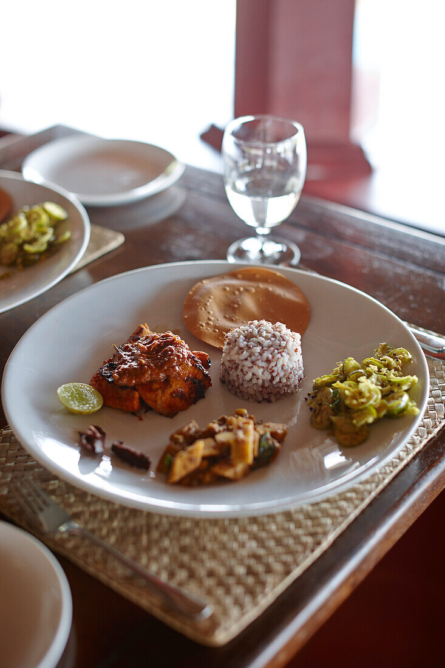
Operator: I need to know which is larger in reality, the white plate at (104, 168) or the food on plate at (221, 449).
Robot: white plate
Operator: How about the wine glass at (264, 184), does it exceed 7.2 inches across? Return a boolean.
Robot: false
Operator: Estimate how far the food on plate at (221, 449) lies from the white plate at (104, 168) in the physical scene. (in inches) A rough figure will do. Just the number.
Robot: 21
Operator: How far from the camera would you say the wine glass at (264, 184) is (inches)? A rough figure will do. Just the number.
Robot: 36
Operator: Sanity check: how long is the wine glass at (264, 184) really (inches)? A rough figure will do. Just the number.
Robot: 6
